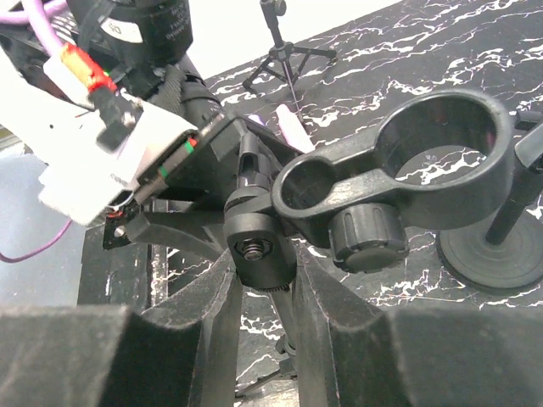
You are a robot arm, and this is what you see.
Q1. Please determine whether the swivel joint at [259, 241] is closer to the camera than the surface at [74, 225].
A1. yes

Q2. For this image, determine the depth of the surface at [176, 171]. No need to be exact.
A2. about 19 cm

Q3. Could you estimate how far the surface at [265, 259] is from the camera? No need to be exact.
A3. about 11 cm

Q4. What's farther from the viewpoint: the surface at [382, 300] or the surface at [215, 222]?
A4. the surface at [382, 300]

Q5. Estimate how far from the lens the surface at [3, 141] is. No need to be exact.
A5. about 84 cm

Q6. What's the spatial distance between the surface at [265, 259] and the swivel joint at [259, 241]? No need to be exact.
A6. about 1 cm

